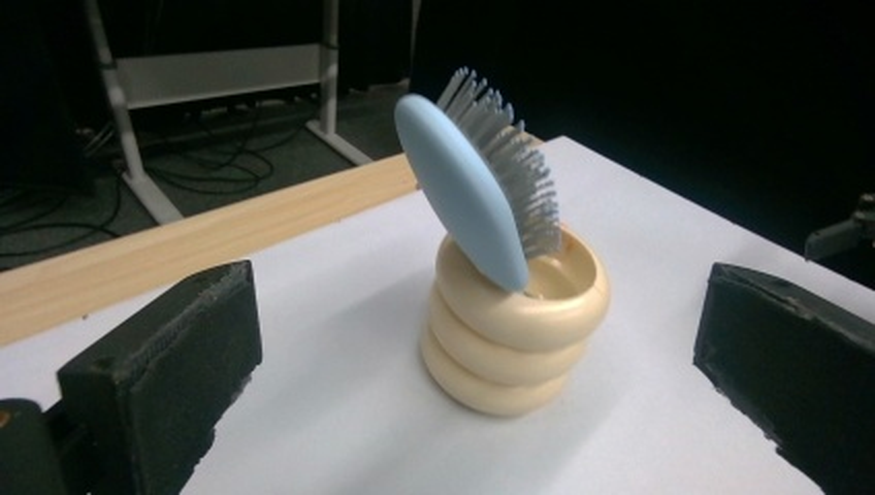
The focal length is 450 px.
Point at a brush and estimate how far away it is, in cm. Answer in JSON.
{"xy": [477, 163], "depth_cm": 15.6}
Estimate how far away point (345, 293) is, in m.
0.343
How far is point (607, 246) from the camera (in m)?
0.453
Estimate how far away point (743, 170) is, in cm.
111.6
